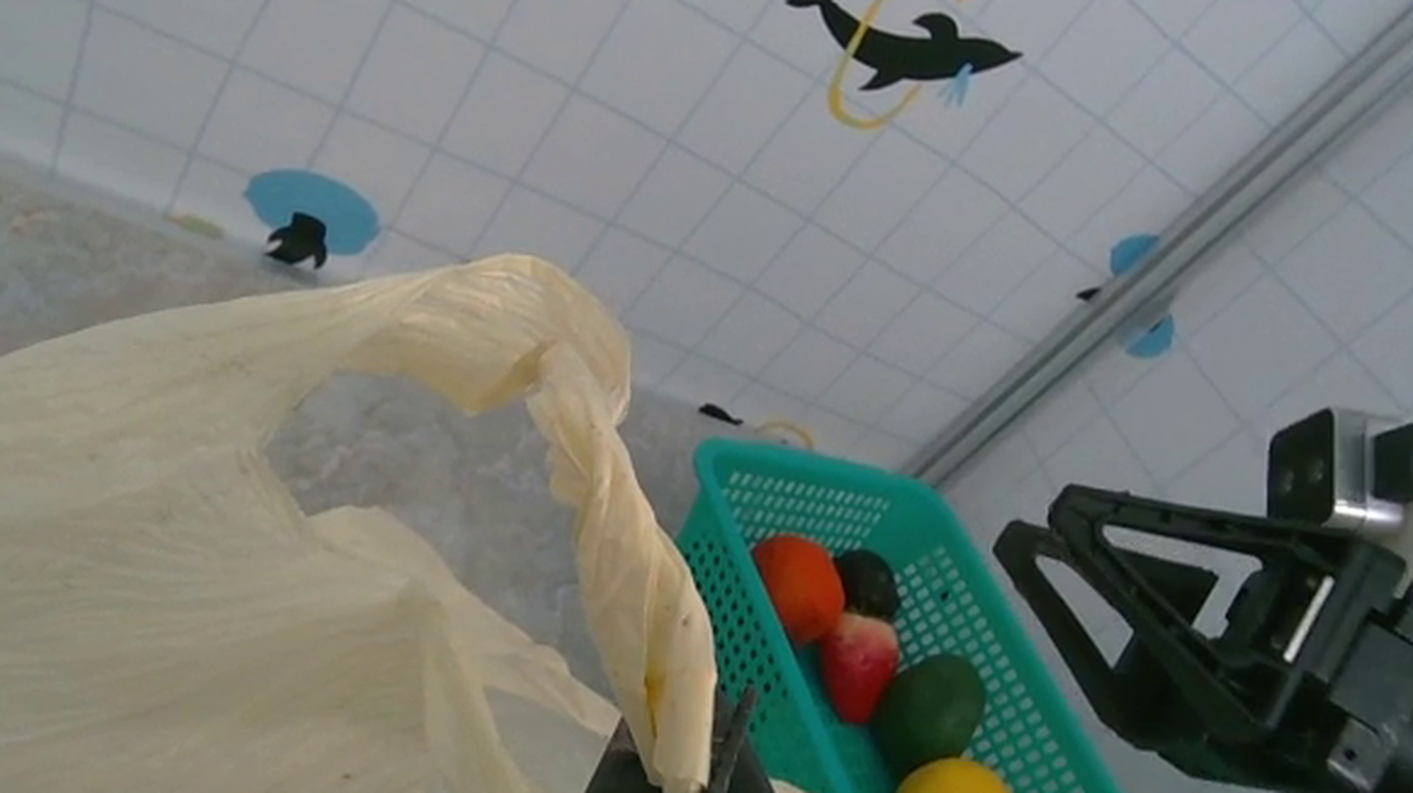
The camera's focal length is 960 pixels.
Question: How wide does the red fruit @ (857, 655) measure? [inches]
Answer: Roughly 2.0 in.

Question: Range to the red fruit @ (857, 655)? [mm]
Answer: 651 mm from the camera.

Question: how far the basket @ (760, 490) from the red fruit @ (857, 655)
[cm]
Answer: Best guess: 13.1 cm.

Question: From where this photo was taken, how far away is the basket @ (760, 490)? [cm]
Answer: 65.7 cm or so.

